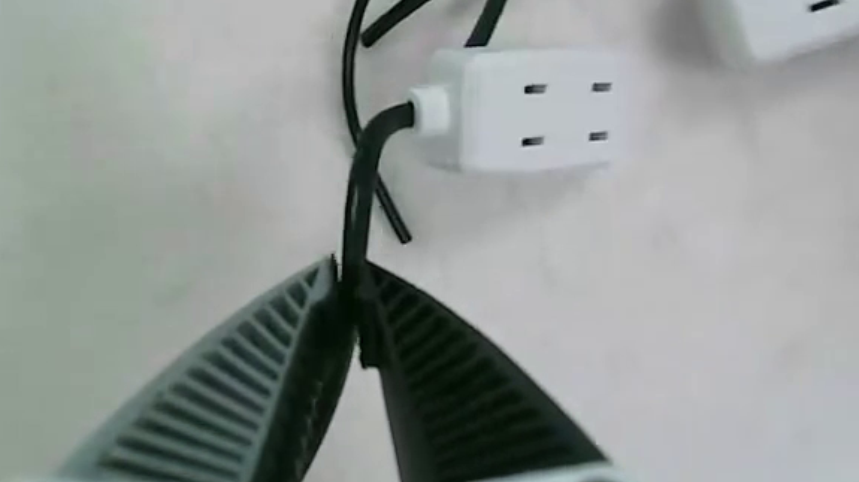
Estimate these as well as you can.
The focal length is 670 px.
will need to grip the plug near (495, 109), how wide is it
Tell me briefly.
Answer: Maybe 28 mm.
